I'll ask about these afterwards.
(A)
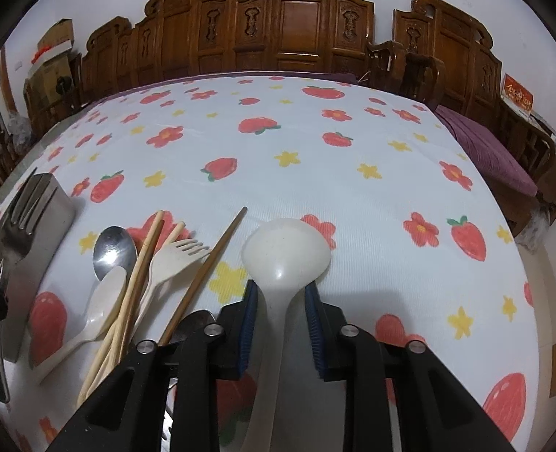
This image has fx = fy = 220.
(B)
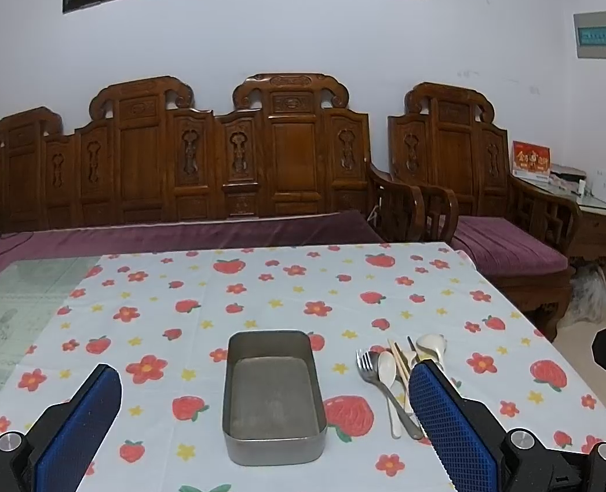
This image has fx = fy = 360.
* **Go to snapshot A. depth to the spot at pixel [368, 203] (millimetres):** 177
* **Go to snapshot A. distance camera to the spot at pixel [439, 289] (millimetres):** 126
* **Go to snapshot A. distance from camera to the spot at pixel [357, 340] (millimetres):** 71
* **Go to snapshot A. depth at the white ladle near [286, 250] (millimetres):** 136
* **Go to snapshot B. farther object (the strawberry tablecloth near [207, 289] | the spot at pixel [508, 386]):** strawberry tablecloth near [207, 289]
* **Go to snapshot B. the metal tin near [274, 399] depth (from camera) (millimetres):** 474
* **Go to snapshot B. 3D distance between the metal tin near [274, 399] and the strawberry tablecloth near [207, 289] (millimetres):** 362
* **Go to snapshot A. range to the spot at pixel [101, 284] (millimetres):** 112
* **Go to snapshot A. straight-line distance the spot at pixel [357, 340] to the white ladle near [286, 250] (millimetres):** 74
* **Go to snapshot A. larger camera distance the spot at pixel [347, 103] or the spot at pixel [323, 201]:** spot at pixel [347, 103]
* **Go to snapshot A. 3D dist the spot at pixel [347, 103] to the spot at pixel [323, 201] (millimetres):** 256
